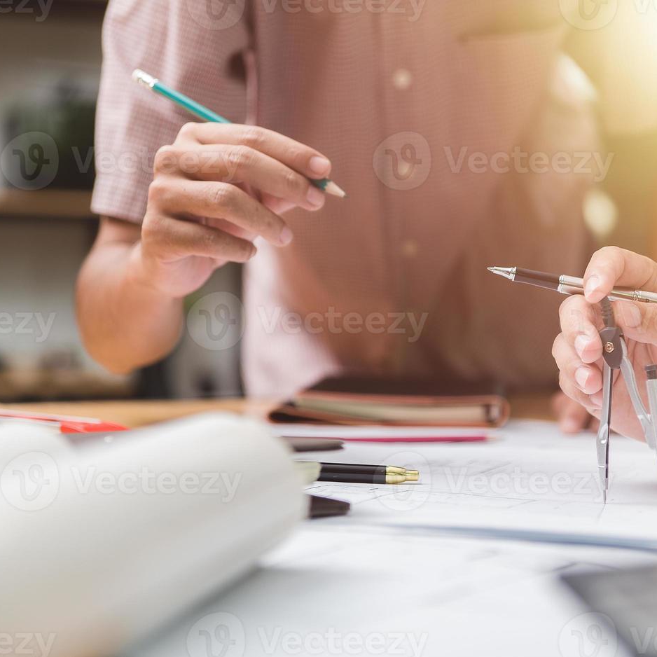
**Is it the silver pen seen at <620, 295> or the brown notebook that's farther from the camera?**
the brown notebook

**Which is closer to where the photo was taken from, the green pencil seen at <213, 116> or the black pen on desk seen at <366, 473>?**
the black pen on desk

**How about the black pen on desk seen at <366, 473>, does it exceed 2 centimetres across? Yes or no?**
no

